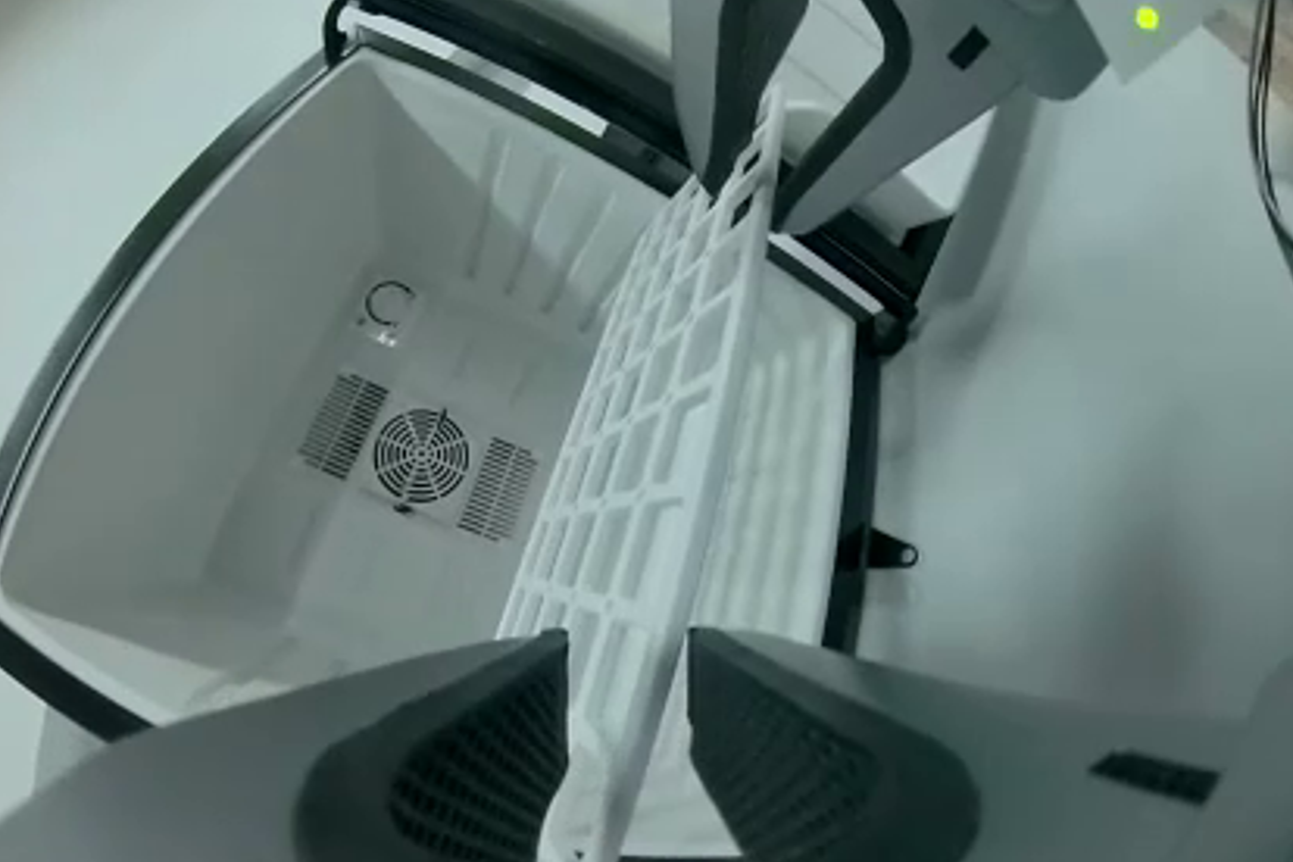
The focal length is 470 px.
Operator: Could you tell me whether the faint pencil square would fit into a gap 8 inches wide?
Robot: Can't see any faint pencil square.
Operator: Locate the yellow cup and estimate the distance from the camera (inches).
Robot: Not in view.
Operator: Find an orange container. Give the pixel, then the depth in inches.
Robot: Orange container not visible.
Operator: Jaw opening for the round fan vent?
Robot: Roughly 3.1 inches.
